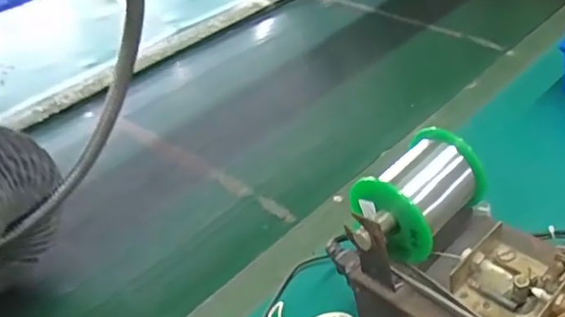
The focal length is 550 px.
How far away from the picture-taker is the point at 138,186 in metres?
0.652

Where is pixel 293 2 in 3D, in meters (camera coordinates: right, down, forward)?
(0.030, -0.260, 0.995)

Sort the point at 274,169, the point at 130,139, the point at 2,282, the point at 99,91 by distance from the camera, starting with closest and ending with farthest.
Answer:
the point at 2,282 → the point at 274,169 → the point at 130,139 → the point at 99,91

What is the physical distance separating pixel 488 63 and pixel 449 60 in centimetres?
5.5

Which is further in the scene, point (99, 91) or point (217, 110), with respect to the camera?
point (99, 91)

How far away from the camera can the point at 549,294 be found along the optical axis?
1.029ft

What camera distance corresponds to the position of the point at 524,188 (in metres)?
0.684

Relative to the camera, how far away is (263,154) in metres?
0.686

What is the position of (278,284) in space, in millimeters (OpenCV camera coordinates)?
(-2, 111, 481)

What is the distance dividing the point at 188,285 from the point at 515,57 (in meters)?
0.496

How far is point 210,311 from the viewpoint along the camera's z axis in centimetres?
47.8

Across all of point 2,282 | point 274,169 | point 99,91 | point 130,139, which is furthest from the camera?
point 99,91

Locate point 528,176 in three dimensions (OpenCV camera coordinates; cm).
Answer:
(32.1, 2.1, 67.6)

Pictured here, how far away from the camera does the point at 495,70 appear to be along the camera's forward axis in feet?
2.277

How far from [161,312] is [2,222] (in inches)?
5.62

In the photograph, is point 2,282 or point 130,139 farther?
point 130,139

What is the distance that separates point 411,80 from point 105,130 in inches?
16.47

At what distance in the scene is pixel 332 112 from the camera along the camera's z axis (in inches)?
28.98

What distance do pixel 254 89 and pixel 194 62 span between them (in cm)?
12.4

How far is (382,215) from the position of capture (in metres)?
0.368

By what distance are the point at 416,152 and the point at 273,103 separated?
38.5 cm

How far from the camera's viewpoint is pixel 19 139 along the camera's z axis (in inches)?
19.34
